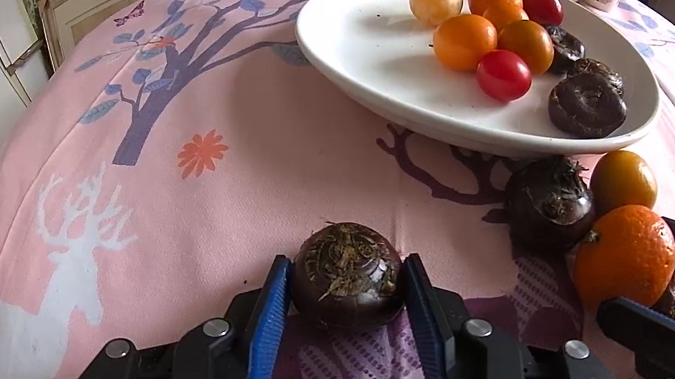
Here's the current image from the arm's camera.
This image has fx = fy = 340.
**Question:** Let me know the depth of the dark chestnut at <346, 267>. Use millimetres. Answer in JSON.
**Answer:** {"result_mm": 105}

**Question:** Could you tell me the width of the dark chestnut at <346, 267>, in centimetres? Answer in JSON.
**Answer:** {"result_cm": 3.5}

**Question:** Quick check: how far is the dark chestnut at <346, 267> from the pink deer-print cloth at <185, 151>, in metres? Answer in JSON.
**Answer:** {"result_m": 0.128}

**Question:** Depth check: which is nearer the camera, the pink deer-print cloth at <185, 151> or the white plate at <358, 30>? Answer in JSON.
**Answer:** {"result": "pink deer-print cloth"}

